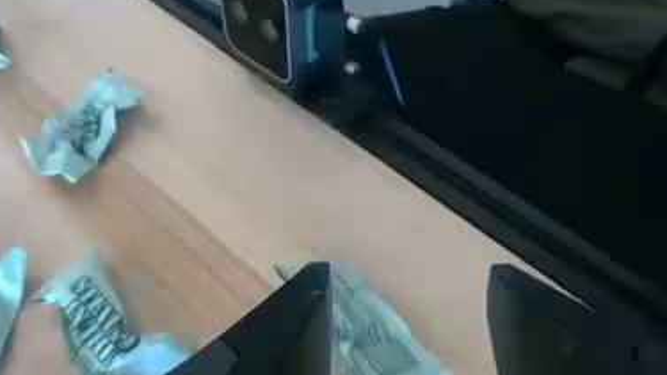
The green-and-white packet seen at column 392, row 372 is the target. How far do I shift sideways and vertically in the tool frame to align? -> Left 0.1 centimetres, then down 4.8 centimetres.
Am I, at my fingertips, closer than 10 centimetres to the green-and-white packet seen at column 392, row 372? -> Yep.
